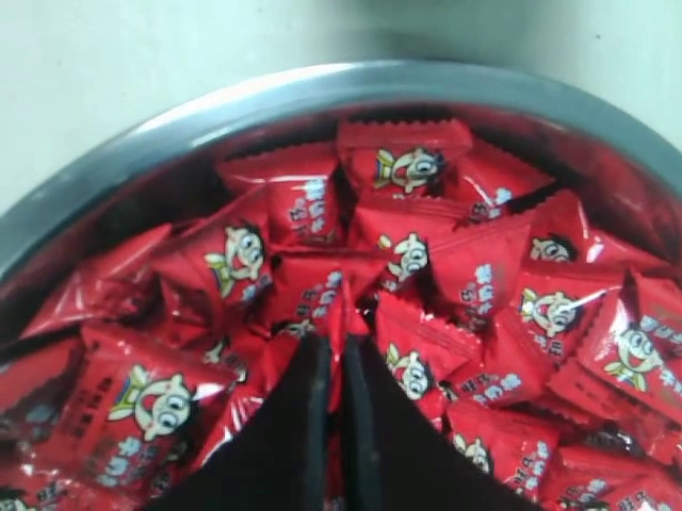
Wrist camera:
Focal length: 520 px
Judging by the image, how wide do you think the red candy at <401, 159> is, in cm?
2.6
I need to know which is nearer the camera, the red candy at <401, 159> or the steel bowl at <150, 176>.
steel bowl
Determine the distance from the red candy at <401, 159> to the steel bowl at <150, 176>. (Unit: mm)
52
